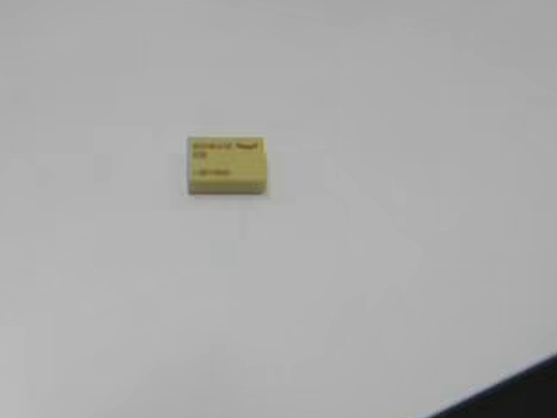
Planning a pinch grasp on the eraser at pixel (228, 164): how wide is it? 3.2 cm
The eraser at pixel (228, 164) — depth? 35.6 cm
